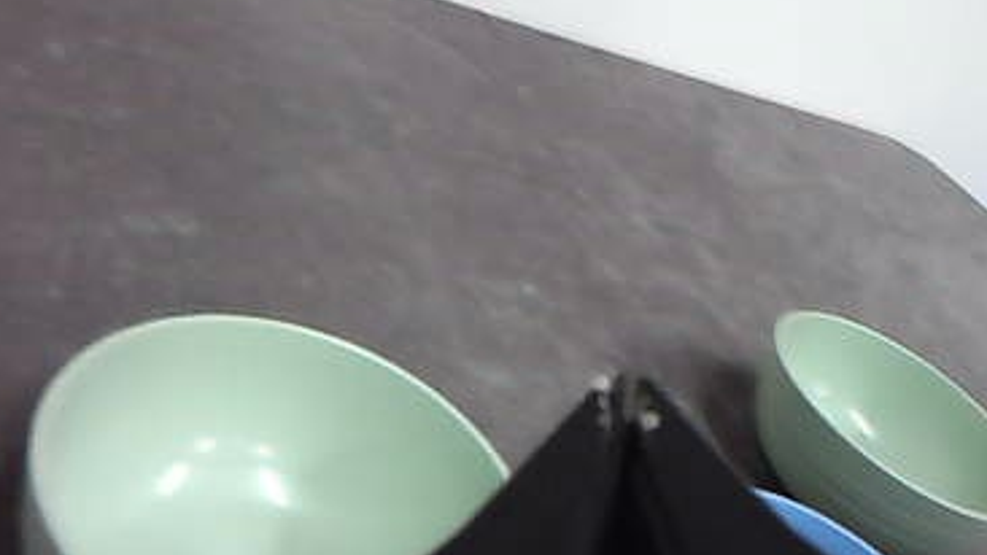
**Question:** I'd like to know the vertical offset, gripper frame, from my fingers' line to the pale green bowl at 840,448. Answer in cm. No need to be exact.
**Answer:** down 21 cm

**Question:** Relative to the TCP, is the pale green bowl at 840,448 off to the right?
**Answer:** yep

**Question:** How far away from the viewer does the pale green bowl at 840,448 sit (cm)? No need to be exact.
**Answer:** 51 cm

